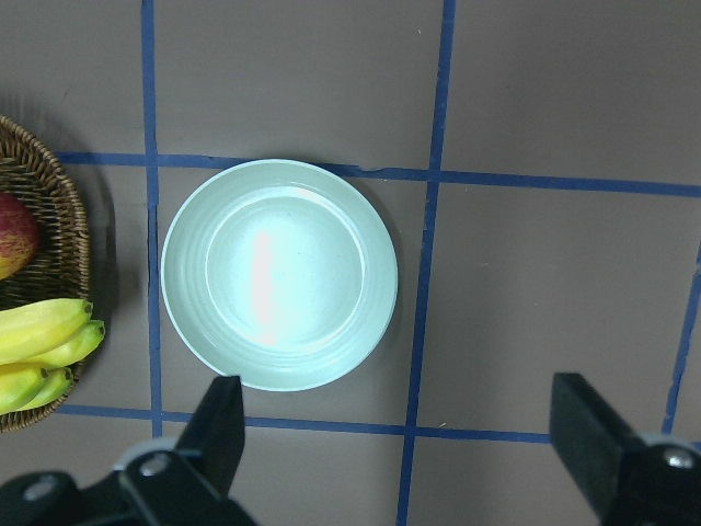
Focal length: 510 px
Distance between the spot at pixel (187, 143) and the spot at pixel (491, 425) please
(Unit: mm) 371 mm.
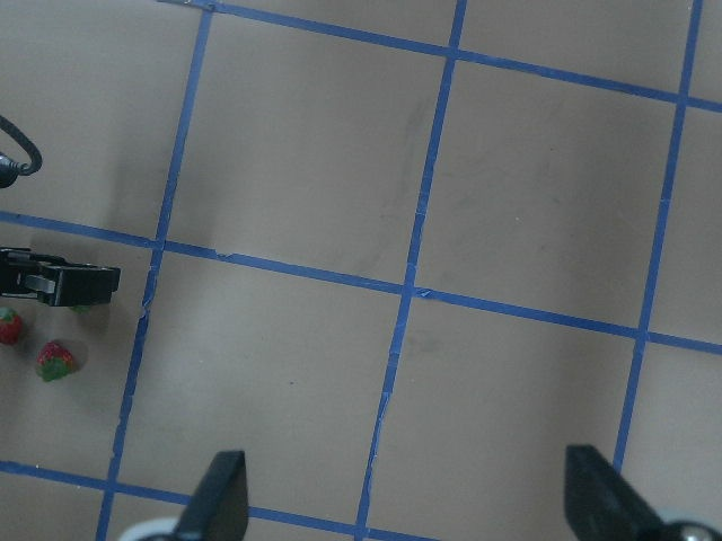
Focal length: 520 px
Distance between the spot at pixel (640, 237) and the spot at pixel (544, 377) please
(Unit: mm) 168 mm.
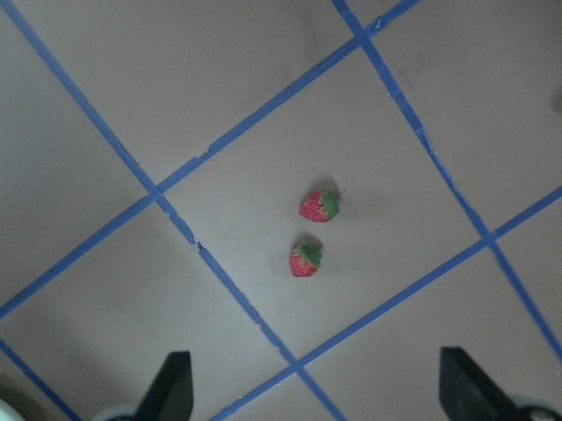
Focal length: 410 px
Distance between the spot at pixel (392, 142) and the spot at pixel (160, 332) please
(Unit: mm) 308 mm.
